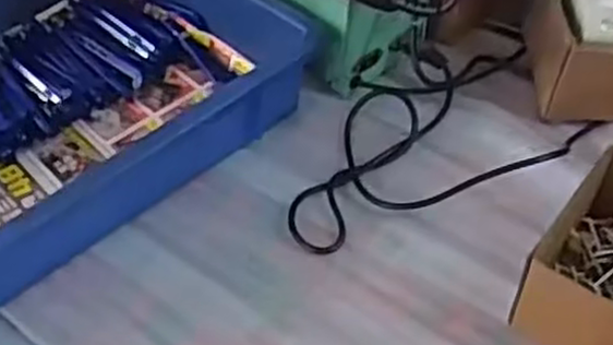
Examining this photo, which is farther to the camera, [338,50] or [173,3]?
[173,3]

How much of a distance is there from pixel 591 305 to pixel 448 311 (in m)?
0.09

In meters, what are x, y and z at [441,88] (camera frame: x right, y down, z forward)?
(0.101, -0.063, 0.639)

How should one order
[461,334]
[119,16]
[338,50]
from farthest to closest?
[119,16]
[338,50]
[461,334]

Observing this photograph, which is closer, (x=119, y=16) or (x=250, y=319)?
(x=250, y=319)

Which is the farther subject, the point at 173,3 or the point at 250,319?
the point at 173,3

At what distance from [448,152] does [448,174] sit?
20mm

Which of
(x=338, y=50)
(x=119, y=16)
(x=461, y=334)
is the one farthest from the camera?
(x=119, y=16)

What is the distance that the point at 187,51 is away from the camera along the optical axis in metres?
0.68

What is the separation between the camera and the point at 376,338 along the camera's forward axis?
0.51 metres

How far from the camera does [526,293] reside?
49.9cm

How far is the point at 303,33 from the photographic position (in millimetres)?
597

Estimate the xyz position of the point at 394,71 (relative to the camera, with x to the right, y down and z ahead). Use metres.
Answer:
(0.070, -0.081, 0.681)

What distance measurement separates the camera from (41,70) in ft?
2.17

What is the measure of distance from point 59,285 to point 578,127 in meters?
0.40

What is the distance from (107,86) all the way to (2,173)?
112 millimetres

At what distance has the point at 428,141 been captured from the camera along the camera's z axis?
610 mm

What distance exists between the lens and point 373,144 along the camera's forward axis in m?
0.61

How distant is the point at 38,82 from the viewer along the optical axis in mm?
649

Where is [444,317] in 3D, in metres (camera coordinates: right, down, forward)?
(0.087, 0.093, 0.523)

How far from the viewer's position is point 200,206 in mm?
579

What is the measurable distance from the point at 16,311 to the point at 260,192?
190mm

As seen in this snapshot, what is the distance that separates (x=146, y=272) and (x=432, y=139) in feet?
0.76
